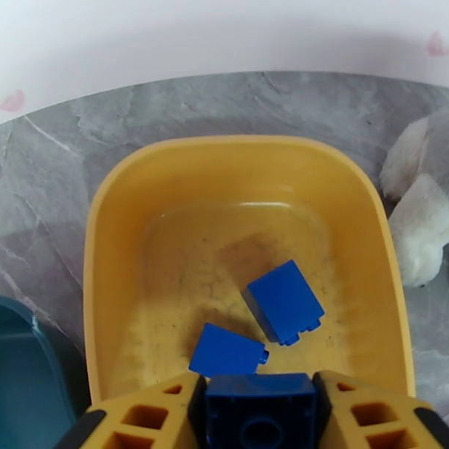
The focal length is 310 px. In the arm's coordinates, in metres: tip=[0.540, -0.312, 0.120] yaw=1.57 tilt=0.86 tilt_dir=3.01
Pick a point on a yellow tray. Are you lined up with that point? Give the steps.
Yellow tray: pixel (232, 148)
Going straight down, the gripper lands at: (269, 383)
Error right in the image ≈ -0.013 m
Error up in the image ≈ 0.118 m
Image right, in the arm's axes = (cos(yaw), sin(yaw)) = (cos(1.57), sin(1.57)) = (0.001, 1.000)
Image up, in the arm's axes = (-sin(yaw), cos(yaw)) = (-1.000, 0.001)
Move = error right × image right + error up × image up = -0.013 × (0.001, 1.000) + 0.118 × (-1.000, 0.001) = (-0.118, -0.013) m
Target = tip + move = (0.540, -0.312) + (-0.118, -0.013) = (0.422, -0.325) m
Length of the move = √((-0.118)² + (-0.013)²) = 0.119 m
Lined up (within 0.02 m)? 0.119 ≥ 0.02, so no
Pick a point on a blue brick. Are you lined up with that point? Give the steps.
Blue brick: pixel (259, 405)
Going straight down, the gripper lands at: (269, 383)
Error right in the image ≈ -0.006 m
Error up in the image ≈ -0.004 m
Image right, in the arm's axes = (cos(yaw), sin(yaw)) = (cos(1.57), sin(1.57)) = (0.001, 1.000)
Image up, in the arm's axes = (-sin(yaw), cos(yaw)) = (-1.000, 0.001)
Move = error right × image right + error up × image up = -0.006 × (0.001, 1.000) + (-0.004) × (-1.000, 0.001) = (0.004, -0.006) m
Target = tip + move = (0.540, -0.312) + (0.004, -0.006) = (0.544, -0.318) m
Length of the move = √(0.004² + (-0.006)²) = 0.007 m
Lined up (within 0.02 m)? 0.007 < 0.02, so yes
